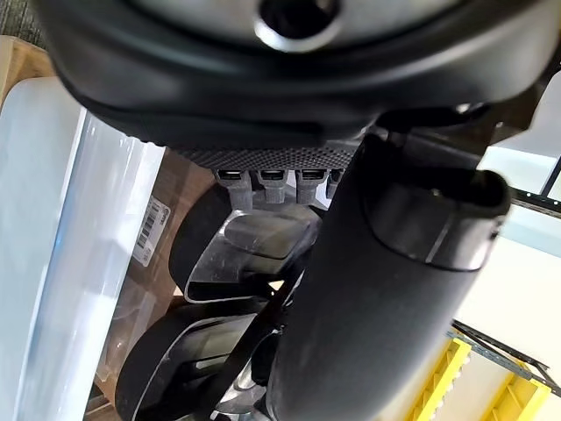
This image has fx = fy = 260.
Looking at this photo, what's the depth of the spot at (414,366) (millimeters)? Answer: Around 68 millimeters.
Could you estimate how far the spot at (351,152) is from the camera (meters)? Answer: I'd estimate 0.077 meters.
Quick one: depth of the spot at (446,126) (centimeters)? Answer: Somewhere near 5.0 centimeters.
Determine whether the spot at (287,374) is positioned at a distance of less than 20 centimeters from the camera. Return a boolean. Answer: True
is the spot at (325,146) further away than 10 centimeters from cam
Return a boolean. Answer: False
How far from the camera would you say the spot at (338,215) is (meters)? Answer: It's about 0.065 meters away.
